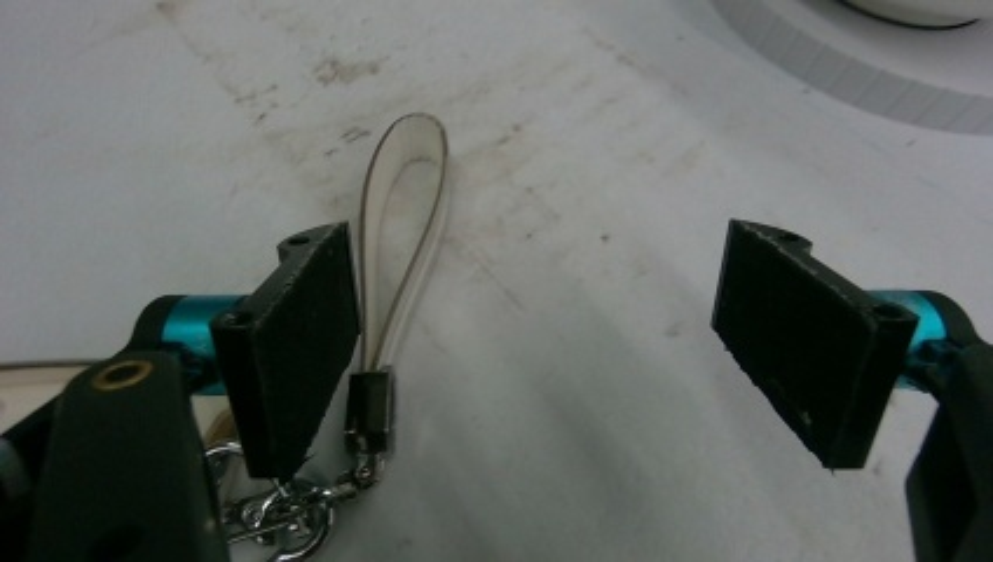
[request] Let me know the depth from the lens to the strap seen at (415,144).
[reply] 15.6cm.
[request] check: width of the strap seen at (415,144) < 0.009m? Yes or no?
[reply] No.
